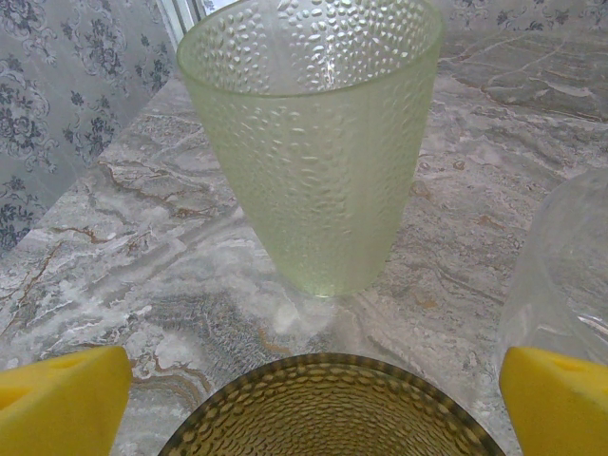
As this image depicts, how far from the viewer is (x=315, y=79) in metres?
0.155

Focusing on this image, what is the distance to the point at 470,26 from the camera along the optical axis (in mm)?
377

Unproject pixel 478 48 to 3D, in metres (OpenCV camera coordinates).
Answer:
(0.149, -0.157, 0.323)

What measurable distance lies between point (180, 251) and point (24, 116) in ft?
0.624

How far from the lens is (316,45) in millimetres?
148

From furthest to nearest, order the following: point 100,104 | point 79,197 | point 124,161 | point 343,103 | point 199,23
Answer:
1. point 100,104
2. point 124,161
3. point 79,197
4. point 199,23
5. point 343,103

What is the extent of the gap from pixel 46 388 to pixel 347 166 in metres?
0.084

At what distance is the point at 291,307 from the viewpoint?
180mm

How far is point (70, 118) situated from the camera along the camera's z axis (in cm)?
32.2

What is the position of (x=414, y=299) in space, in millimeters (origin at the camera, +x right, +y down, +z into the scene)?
(50, 33, 175)

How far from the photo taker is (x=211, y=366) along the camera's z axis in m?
0.165

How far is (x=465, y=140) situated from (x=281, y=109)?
19.4cm

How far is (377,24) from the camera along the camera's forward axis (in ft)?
0.449

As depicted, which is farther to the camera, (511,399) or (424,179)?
(424,179)

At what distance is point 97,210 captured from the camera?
0.242 meters

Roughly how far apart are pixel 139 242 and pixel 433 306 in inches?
6.57

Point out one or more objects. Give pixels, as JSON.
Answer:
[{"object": "clear glass", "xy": [570, 257]}, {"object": "pale green bumpy glass", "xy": [313, 143]}, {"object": "olive-brown cup", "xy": [328, 418]}]
